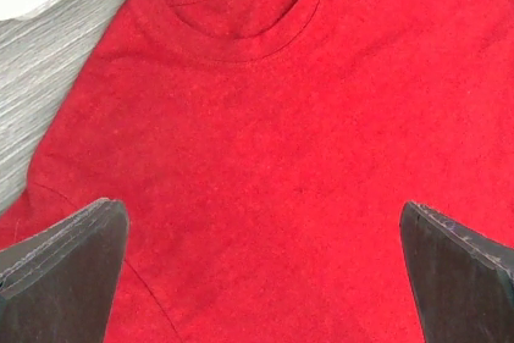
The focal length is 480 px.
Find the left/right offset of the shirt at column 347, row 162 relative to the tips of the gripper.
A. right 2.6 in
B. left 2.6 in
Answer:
A
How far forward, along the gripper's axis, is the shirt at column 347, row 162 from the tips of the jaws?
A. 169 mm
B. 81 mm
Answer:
A
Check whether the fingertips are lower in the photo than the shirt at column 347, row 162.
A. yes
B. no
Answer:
A
